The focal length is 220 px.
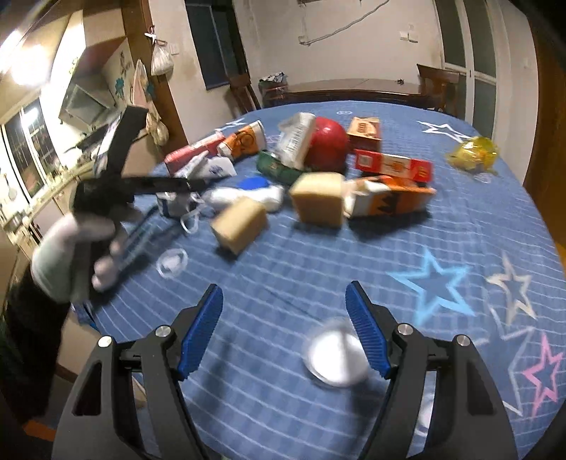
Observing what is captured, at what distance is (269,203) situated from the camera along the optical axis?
22.2cm

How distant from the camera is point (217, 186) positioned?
11.71 inches

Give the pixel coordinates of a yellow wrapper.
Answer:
(472, 152)

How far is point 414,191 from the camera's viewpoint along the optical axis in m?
0.164

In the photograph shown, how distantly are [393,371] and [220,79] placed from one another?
2.182 m

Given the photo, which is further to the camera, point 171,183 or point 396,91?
point 396,91

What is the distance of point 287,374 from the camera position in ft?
0.363

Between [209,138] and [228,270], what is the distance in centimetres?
32.1

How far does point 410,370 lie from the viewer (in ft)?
0.167

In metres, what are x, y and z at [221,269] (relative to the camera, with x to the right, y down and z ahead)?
(-0.056, 0.031, 0.182)

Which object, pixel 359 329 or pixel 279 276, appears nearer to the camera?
pixel 359 329

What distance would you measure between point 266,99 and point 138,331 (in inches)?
90.74

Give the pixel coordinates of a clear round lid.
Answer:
(336,357)

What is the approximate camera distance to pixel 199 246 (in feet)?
0.685

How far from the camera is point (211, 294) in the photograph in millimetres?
100

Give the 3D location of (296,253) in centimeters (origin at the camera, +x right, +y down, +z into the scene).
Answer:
(0.9, 1.6, 18.0)

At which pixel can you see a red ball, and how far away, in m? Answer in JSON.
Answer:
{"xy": [327, 142], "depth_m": 0.227}

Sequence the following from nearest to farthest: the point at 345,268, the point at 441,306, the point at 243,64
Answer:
the point at 441,306 < the point at 345,268 < the point at 243,64

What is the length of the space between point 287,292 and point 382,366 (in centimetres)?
10.0

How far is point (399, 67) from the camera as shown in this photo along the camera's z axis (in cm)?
133.9
